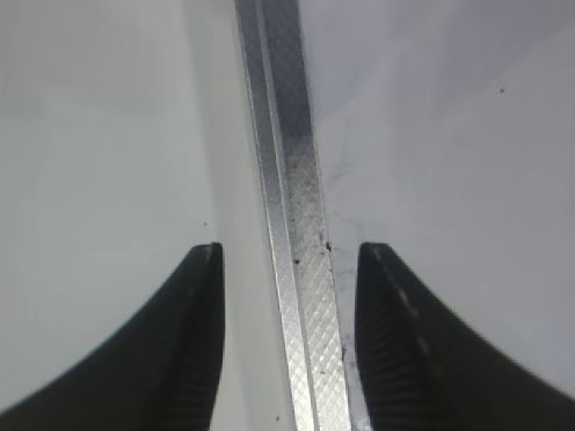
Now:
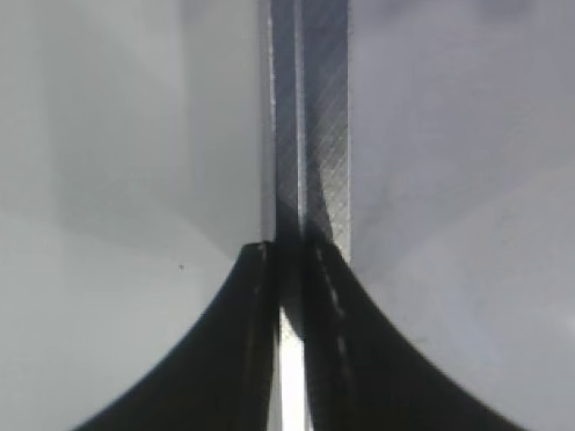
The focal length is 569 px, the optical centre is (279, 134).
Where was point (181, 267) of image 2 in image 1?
[207, 228]
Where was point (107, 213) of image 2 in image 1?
[150, 189]
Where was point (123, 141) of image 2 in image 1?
[158, 135]
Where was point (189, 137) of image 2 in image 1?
[205, 129]
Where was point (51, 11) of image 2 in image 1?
[105, 47]
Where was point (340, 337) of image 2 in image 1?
on the gripper
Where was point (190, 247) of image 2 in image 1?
[212, 212]
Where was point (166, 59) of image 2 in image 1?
[184, 74]
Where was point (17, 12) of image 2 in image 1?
[83, 49]
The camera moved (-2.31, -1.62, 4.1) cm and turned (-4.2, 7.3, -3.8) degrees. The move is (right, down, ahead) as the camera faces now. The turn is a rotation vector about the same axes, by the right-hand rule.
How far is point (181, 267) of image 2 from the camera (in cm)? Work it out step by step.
Match in image 1: (207, 228)
Lens distortion: small
With the camera's turn undone = (207, 228) rotated by (4.2, -7.3, 3.8) degrees = (128, 180)
Disparity in y = 180 − 267 = -87 px
Pixels from centre = 180 − 134 = 46 px
Depth = (focal length × move down − pixels from centre × move ahead) / disparity = (569 × (-1.62) − 46 × 4.1) / (-87) = (-921.78 − 188.6) / (-87) = -1110.38 / (-87) = 12.8 cm
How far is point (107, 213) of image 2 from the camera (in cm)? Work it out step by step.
Match in image 1: (150, 189)
Lens distortion: small
With the camera's turn undone = (150, 189) rotated by (4.2, -7.3, 3.8) degrees = (70, 137)
Disparity in y = 137 − 213 = -76 px
Pixels from centre = 137 − 134 = 3 px
Depth = (focal length × move down − pixels from centre × move ahead) / disparity = (569 × (-1.62) − 3 × 4.1) / (-76) = (-921.78 − 12.3) / (-76) = -934.08 / (-76) = 12.3 cm
